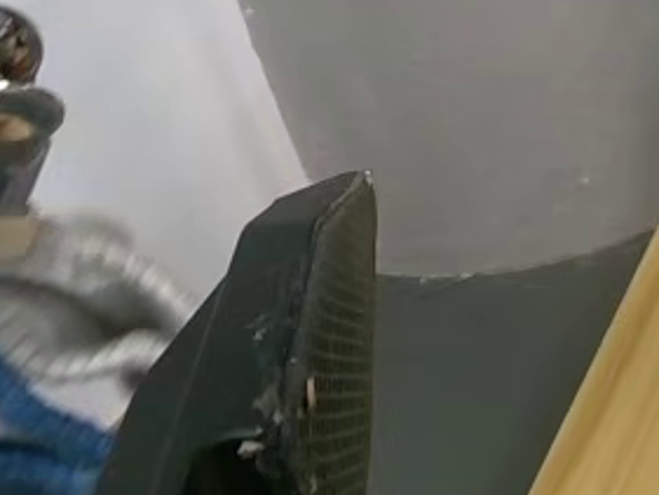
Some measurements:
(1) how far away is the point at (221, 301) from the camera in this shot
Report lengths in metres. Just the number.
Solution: 0.078
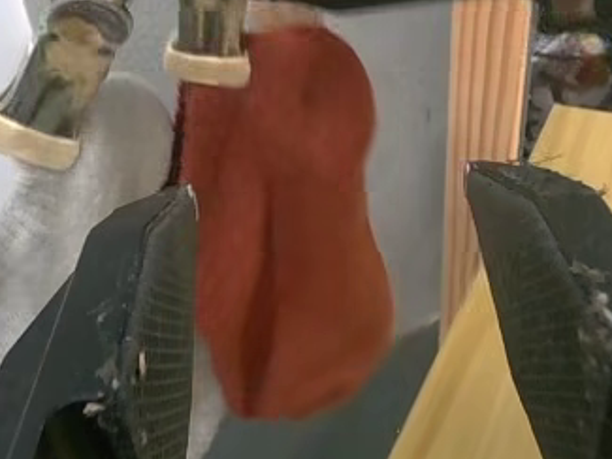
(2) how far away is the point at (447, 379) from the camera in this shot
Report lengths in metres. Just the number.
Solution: 0.351
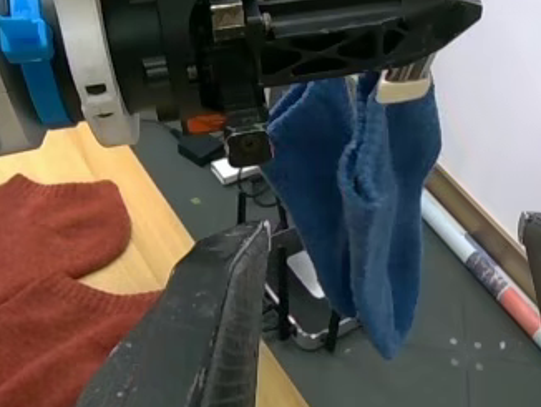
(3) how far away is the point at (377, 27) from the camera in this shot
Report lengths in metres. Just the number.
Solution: 0.190
